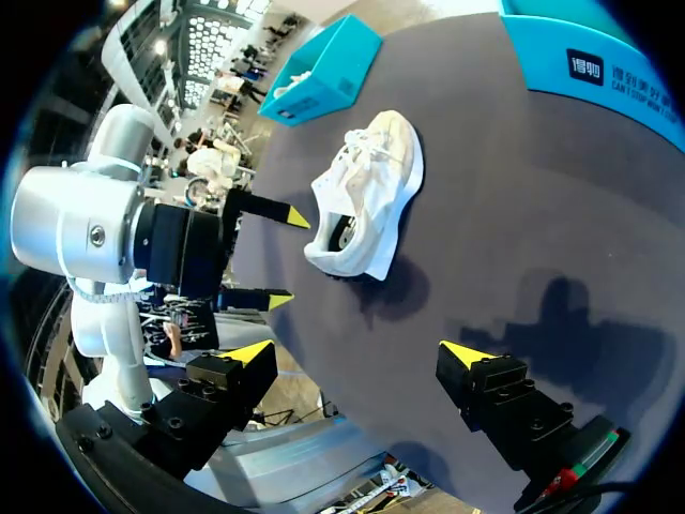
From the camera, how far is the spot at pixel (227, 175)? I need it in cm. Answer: 222.3 cm
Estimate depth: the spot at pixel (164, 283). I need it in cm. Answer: 14.3 cm
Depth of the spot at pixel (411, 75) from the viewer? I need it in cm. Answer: 34.6 cm
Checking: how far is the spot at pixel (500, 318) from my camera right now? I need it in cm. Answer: 22.4 cm
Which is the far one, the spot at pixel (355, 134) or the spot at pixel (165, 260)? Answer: the spot at pixel (355, 134)
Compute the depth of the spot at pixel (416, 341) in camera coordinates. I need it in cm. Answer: 29.9 cm
